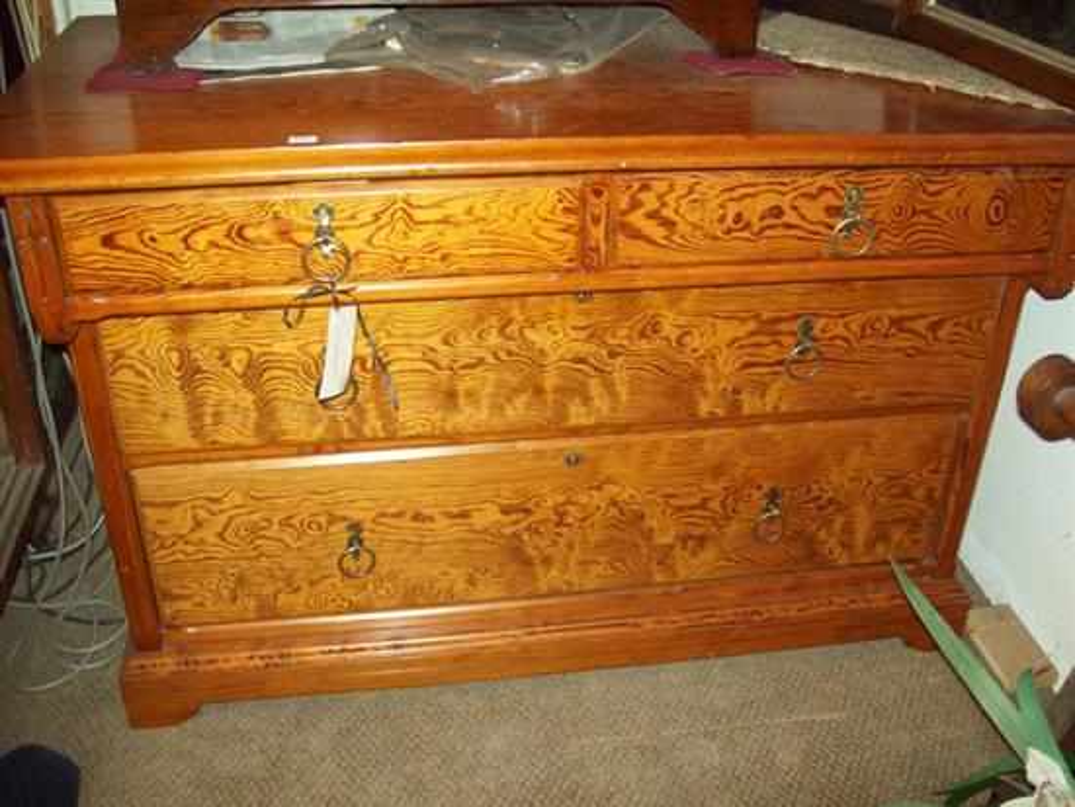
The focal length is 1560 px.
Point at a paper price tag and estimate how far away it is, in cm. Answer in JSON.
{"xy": [339, 352], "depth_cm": 163.4}
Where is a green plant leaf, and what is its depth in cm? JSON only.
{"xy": [968, 667], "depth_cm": 142.8}
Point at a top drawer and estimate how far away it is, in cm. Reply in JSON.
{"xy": [292, 223], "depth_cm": 156.6}
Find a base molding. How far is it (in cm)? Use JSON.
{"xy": [509, 643], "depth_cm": 188.1}
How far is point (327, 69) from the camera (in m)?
1.745
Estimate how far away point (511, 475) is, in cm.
178.4
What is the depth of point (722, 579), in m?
1.919
